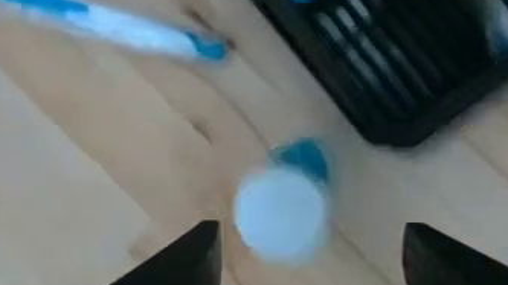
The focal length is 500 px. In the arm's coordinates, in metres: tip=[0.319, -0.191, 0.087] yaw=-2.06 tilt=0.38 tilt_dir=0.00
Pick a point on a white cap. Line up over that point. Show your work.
White cap: pixel (281, 200)
Going straight down, the gripper lands at: (316, 234)
Error right in the image ≈ -0.009 m
Error up in the image ≈ 0.008 m
Image right, in the arm's axes = (cos(yaw), sin(yaw)) = (cos(-2.06), sin(-2.06)) = (-0.470, -0.883)
Image up, in the arm's axes = (-sin(yaw), cos(yaw)) = (0.883, -0.470)
Move = error right · image right + error up · image up = -0.009 · (-0.470, -0.883) + 0.008 · (0.883, -0.470) = (0.011, 0.004) m
New position = tip + move = (0.319, -0.191) + (0.011, 0.004) = (0.330, -0.187) m
Distance to move = √(0.011² + 0.004²) = 0.012 m
Lined up before moving (within 0.02 m)? 0.012 < 0.02, so yes
